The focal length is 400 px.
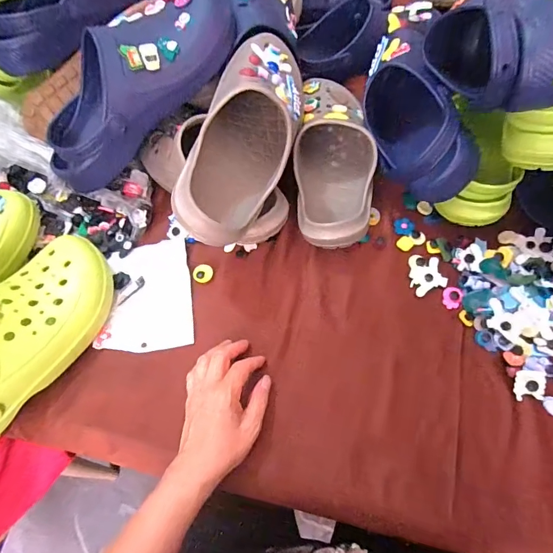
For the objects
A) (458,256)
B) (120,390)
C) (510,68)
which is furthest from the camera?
(458,256)

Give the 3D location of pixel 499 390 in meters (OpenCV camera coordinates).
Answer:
(0.237, 0.121, 0.428)

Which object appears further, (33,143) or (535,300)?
(33,143)

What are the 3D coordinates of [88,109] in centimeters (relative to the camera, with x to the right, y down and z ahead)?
(-24.5, -21.7, 52.4)

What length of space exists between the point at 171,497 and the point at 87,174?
0.400m

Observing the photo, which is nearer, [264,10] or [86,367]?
[86,367]

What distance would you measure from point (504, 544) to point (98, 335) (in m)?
0.463

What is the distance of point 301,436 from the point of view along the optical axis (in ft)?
1.393

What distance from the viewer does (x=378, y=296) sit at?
0.493 meters

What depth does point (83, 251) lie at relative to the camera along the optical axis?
475 mm

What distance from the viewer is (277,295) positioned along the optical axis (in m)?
0.500

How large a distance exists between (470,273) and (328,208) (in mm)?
191

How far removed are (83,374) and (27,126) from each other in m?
0.349

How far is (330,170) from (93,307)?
355 millimetres

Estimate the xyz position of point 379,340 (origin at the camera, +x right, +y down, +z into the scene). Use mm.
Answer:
(121, 74, 470)

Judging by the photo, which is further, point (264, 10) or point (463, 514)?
point (264, 10)

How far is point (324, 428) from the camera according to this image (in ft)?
1.405

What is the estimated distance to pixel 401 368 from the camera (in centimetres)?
45.1

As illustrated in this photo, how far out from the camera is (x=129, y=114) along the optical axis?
0.471 m

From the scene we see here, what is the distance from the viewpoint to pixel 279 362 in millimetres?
460

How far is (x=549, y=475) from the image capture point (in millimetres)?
398

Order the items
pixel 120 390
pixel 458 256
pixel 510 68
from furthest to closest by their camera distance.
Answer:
1. pixel 458 256
2. pixel 120 390
3. pixel 510 68

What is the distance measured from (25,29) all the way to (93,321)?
37.0 cm
